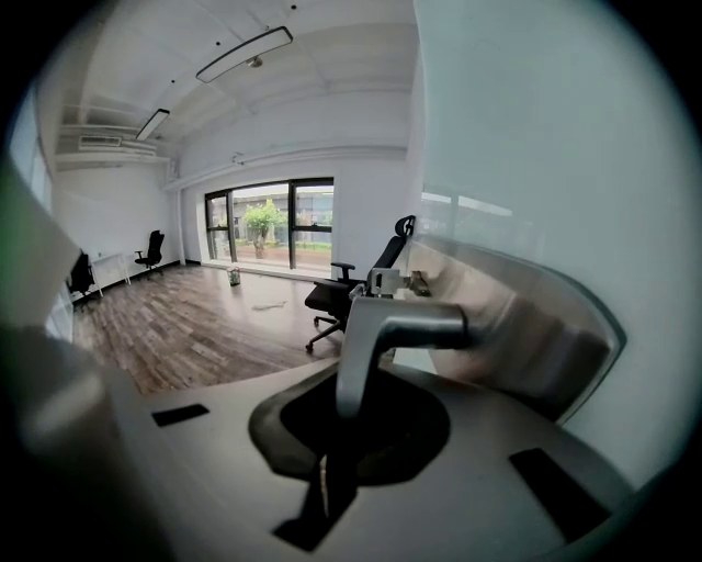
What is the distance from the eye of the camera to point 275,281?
283.3 cm

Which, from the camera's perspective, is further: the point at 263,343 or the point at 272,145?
the point at 272,145

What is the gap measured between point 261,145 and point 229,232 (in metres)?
2.095

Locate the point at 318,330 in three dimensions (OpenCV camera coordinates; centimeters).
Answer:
(-33.1, 55.4, 162.3)

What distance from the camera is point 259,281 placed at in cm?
278.0

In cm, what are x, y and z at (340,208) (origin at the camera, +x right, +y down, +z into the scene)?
(-16.1, -105.0, 242.5)

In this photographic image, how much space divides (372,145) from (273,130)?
1739mm

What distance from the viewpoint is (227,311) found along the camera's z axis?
177.9 centimetres

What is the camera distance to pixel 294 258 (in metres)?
3.220

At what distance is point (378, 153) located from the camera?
197.8 cm

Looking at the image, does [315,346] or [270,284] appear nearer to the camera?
[315,346]

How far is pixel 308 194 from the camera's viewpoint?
2740 mm

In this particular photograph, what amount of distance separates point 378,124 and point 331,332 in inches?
103.65

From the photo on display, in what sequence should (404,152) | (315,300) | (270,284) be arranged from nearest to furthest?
(315,300) < (404,152) < (270,284)

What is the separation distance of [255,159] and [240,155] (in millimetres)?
271

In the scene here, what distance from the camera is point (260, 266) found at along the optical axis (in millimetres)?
3335

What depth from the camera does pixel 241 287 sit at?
8.188ft
